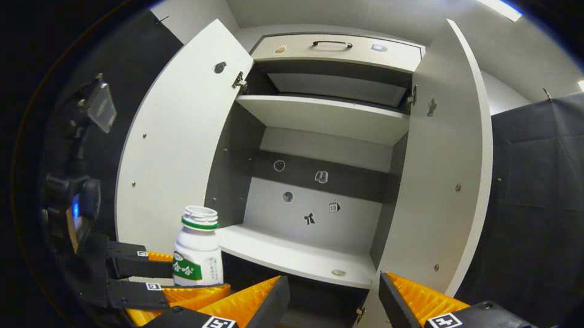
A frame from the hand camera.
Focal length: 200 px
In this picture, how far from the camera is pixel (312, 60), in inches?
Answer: 19.6 inches.
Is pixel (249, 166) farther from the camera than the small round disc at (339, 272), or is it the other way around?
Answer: Pixel (249, 166).
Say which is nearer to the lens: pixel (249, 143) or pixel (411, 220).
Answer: Pixel (411, 220).
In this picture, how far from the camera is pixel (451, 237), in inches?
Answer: 5.2 inches.
